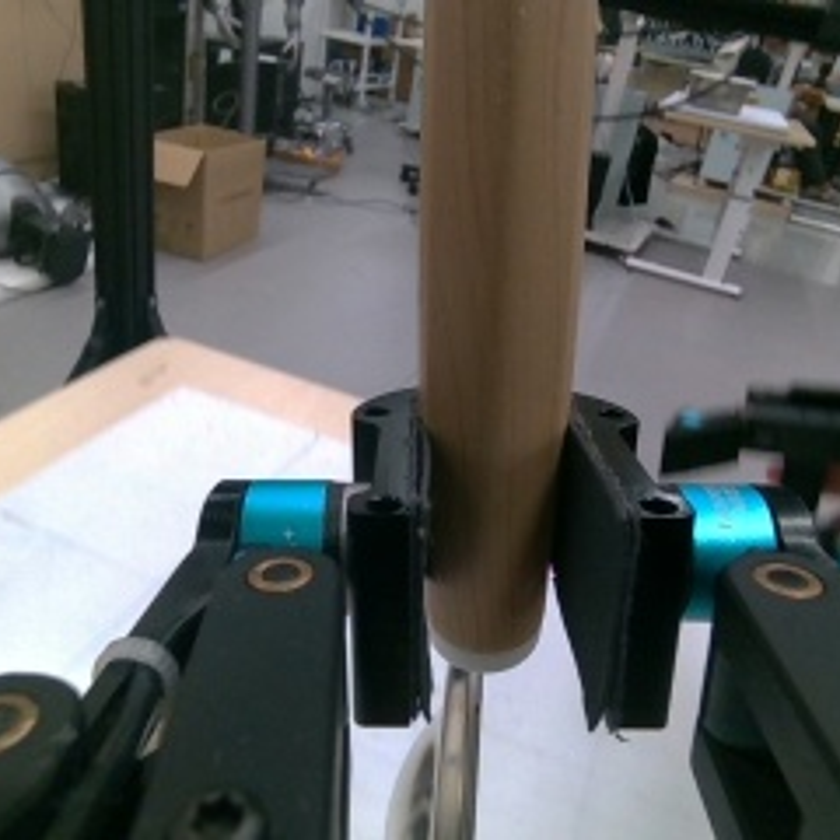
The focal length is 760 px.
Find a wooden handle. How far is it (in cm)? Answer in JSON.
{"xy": [509, 54], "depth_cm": 7.8}
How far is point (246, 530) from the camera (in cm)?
8.4
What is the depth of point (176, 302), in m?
2.198
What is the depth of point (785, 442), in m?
0.317
